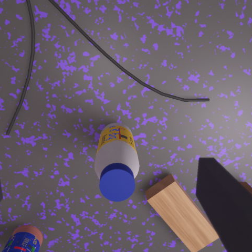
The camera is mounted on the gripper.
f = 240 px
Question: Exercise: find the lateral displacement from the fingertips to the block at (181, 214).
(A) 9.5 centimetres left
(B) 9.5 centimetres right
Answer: B

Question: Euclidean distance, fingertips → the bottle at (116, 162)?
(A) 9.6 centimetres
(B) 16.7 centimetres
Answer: A

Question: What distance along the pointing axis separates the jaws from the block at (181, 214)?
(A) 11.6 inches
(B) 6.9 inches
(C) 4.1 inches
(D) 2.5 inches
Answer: B

